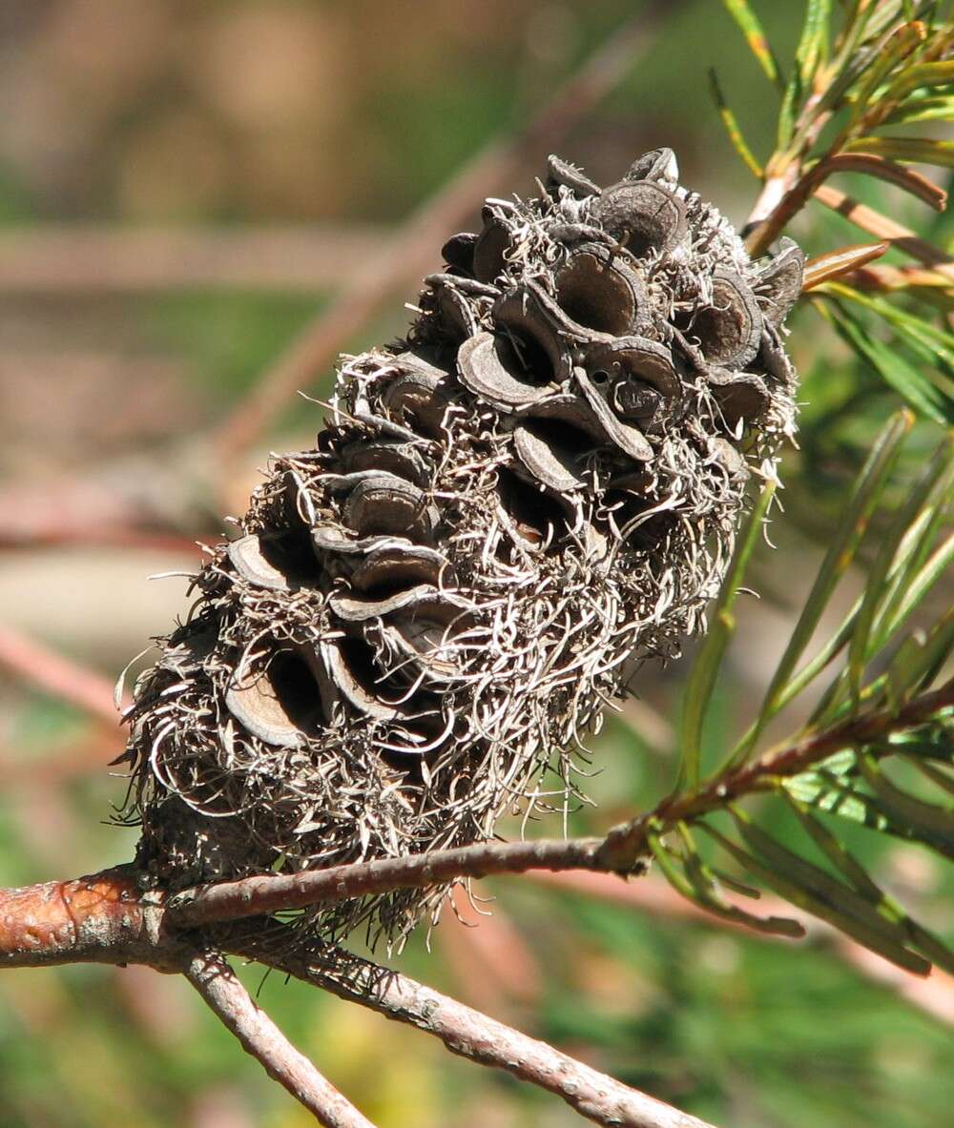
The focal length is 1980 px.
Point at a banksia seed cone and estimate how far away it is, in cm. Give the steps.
Position in the image: (472, 543)
Opposite edges: (190, 882), (726, 222)
Apparent span = √((726 − 190)² + (882 − 222)²) = 850 px
Physical span ≈ 8.9 cm
Distance = focal length × physical span / apparent span = 1980 × 8.9 / 850 = 20.7 cm
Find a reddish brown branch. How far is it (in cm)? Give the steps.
Position in the image: (375, 879)
Opposite edges: (168, 910), (602, 842)
Apparent span = √((602 − 168)² + (910 − 842)²) = 439 px
Physical span ≈ 4.2 cm
Distance = focal length × physical span / apparent span = 1980 × 4.2 / 439 = 18.9 cm
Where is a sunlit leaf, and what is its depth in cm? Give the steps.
Position in the image: (833, 568)
Opposite edges: (738, 762), (904, 413)
Apparent span = √((904 − 738)² + (762 − 413)²) = 386 px
Physical span ≈ 3.5 cm
Distance = focal length × physical span / apparent span = 1980 × 3.5 / 386 = 18.0 cm
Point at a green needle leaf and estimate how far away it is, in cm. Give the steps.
Position in the image: (823, 908)
Opposite edges: (699, 825), (927, 974)
Apparent span = √((927 − 699)² + (974 − 825)²) = 272 px
Physical span ≈ 2.4 cm
Distance = focal length × physical span / apparent span = 1980 × 2.4 / 272 = 17.5 cm
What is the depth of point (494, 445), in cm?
20.4
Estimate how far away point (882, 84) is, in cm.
23.2
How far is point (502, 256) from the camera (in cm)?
20.9
